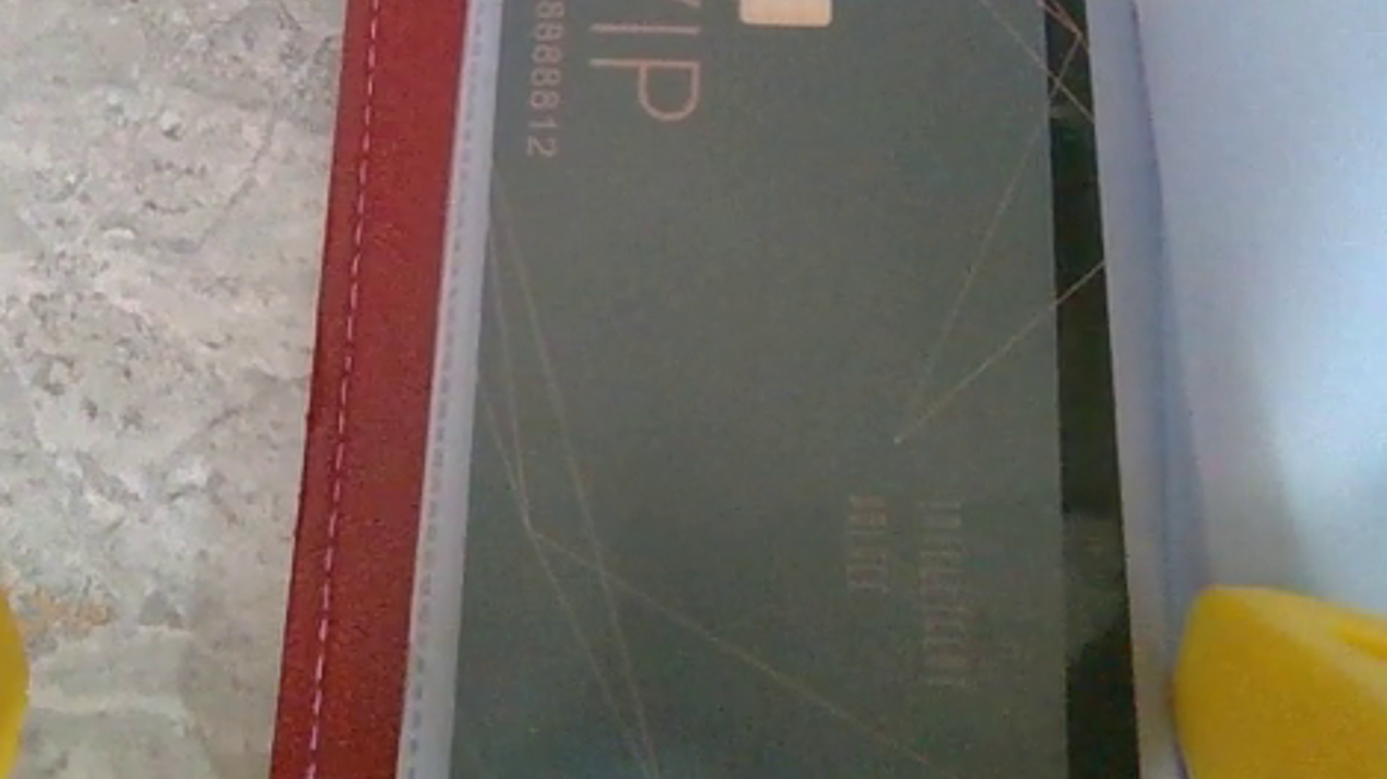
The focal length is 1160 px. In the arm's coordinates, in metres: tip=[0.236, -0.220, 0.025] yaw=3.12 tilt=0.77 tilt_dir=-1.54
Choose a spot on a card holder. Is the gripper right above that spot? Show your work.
Card holder: pixel (364, 396)
Where the gripper would land: (594, 655)
Gap right in the picture ≈ -0.021 m
Gap up in the picture ≈ 0.023 m
Picture right, in the arm's axes = (cos(yaw), sin(yaw)) = (cos(3.12), sin(3.12)) = (-1.000, 0.022)
Picture up, in the arm's axes = (-sin(yaw), cos(yaw)) = (-0.022, -1.000)
Move = gap right × picture right + gap up × picture up = -0.021 × (-1.000, 0.022) + 0.023 × (-0.022, -1.000) = (0.020, -0.023) m
New position = tip + move = (0.236, -0.220) + (0.020, -0.023) = (0.256, -0.243) m
Distance to move = √(0.020² + (-0.023)²) = 0.030 m
Lined up (within 0.02 m)? 0.030 ≥ 0.02, so no
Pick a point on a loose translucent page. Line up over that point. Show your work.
Loose translucent page: pixel (1332, 160)
Where the gripper would land: (594, 655)
Gap right in the picture ≈ 0.065 m
Gap up in the picture ≈ 0.041 m
Picture right, in the arm's axes = (cos(yaw), sin(yaw)) = (cos(3.12), sin(3.12)) = (-1.000, 0.022)
Picture up, in the arm's axes = (-sin(yaw), cos(yaw)) = (-0.022, -1.000)
Move = gap right × picture right + gap up × picture up = 0.065 × (-1.000, 0.022) + 0.041 × (-0.022, -1.000) = (-0.066, -0.040) m
New position = tip + move = (0.236, -0.220) + (-0.066, -0.040) = (0.170, -0.260) m
Distance to move = √((-0.066)² + (-0.040)²) = 0.077 m
Lined up already (within 0.02 m)? 0.077 ≥ 0.02, so no
